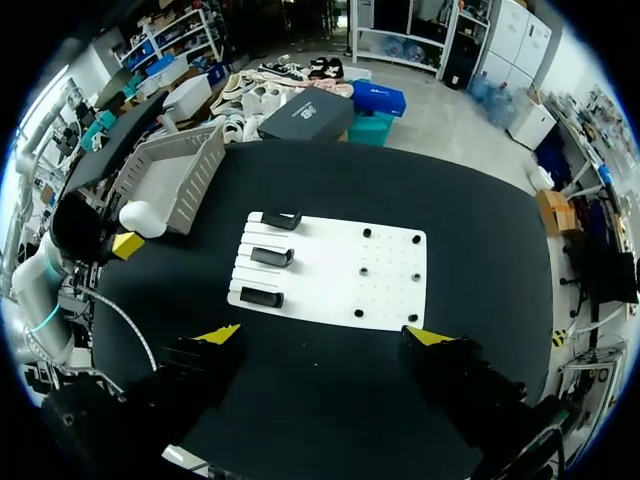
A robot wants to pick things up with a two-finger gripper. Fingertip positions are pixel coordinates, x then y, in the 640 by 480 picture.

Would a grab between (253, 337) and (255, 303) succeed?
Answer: No

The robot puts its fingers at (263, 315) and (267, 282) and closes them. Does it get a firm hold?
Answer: Yes

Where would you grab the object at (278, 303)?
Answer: [[263, 313], [268, 285]]

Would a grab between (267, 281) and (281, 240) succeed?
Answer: Yes

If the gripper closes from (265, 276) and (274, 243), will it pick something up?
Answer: Yes

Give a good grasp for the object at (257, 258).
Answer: [[272, 273], [278, 247]]

